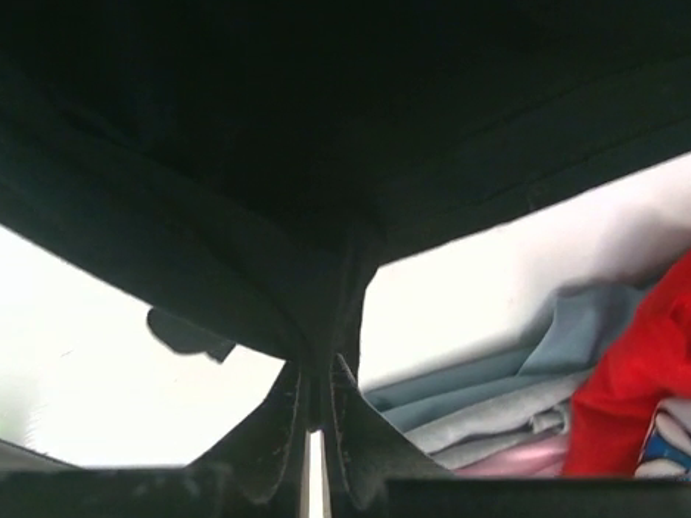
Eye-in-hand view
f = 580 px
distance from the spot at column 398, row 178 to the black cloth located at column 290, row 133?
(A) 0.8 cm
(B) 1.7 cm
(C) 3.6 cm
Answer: C
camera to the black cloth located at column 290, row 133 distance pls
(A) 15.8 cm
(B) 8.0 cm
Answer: A
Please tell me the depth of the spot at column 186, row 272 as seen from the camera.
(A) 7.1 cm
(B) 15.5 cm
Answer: B
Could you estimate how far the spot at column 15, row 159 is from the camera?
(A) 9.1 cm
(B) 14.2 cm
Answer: B
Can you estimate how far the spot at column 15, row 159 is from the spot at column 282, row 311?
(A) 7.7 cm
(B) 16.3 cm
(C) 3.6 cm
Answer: A
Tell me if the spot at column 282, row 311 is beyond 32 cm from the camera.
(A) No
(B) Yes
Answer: A
